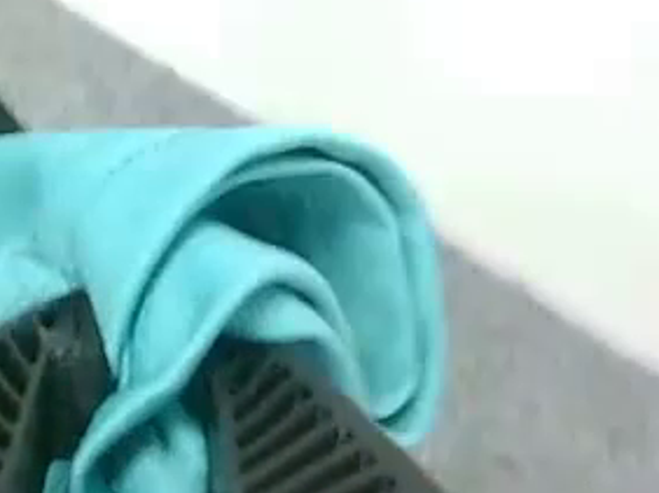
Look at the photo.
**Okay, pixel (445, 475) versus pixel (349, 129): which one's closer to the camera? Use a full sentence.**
Of pixel (445, 475) and pixel (349, 129), the camera is closer to pixel (445, 475).

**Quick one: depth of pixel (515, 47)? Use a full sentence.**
The range from the camera to pixel (515, 47) is 0.476 m.

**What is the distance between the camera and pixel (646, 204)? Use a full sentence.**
From the viewpoint of this photo, pixel (646, 204) is 0.503 m away.

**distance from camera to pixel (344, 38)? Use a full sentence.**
The photo places pixel (344, 38) at a depth of 0.510 m.

